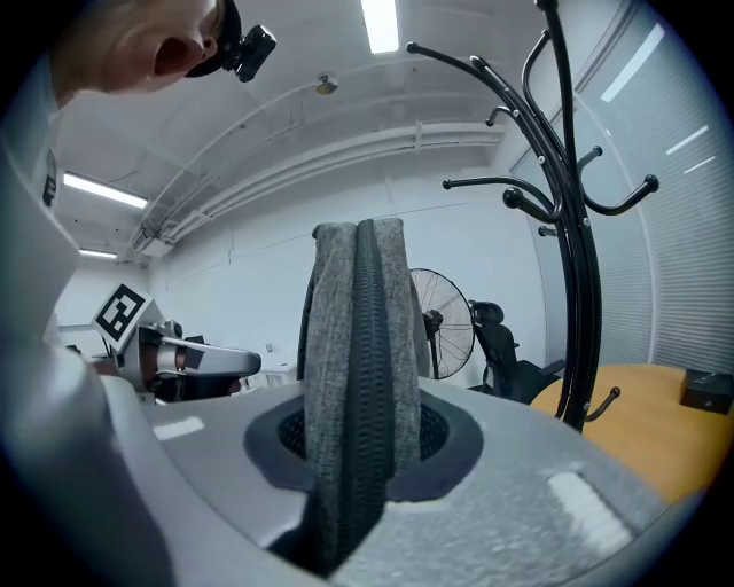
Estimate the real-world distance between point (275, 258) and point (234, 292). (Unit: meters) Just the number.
0.847
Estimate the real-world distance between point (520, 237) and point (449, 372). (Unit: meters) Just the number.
1.595
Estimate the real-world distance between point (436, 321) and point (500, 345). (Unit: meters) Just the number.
0.445
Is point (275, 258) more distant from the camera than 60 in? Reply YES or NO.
YES
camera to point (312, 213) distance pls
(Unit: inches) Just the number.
75.3
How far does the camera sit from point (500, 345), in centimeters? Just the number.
89.6
